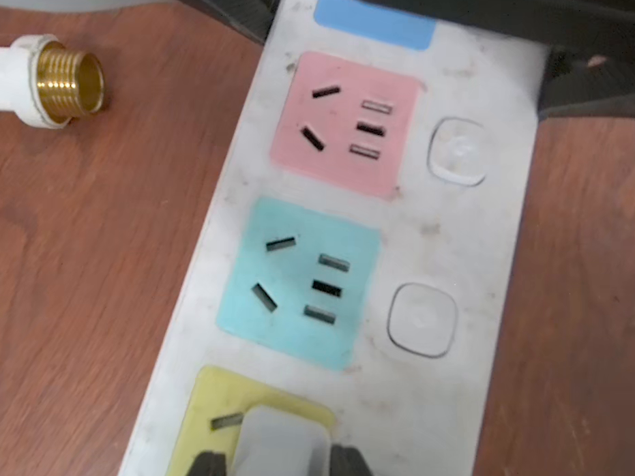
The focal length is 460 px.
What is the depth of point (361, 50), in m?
0.127
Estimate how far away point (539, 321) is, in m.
0.137
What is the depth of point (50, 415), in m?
0.138
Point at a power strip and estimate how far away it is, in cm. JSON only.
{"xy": [347, 277], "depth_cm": 11.2}
